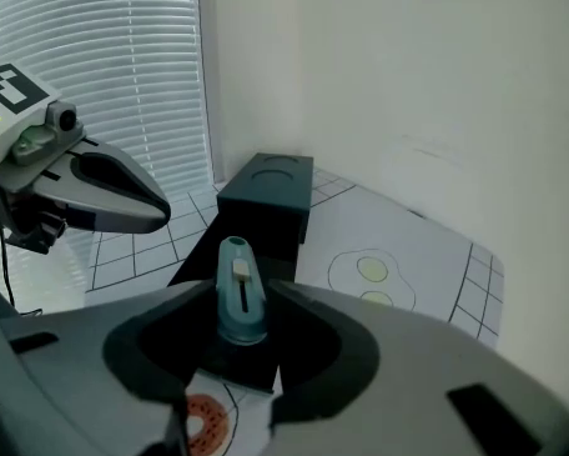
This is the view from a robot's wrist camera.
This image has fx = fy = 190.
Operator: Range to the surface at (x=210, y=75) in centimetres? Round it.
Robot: 31
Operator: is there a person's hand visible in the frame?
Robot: No, there's no hand in view.
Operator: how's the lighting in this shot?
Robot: dim, with a greenish tint
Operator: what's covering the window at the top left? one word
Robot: blinds
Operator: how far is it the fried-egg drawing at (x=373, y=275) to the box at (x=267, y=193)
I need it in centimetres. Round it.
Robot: 20
